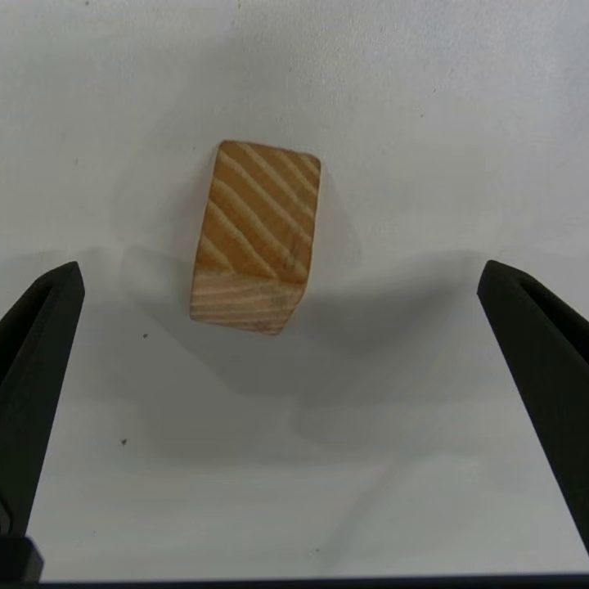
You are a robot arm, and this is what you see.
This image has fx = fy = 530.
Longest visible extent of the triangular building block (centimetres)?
4.7
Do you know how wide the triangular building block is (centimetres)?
2.6
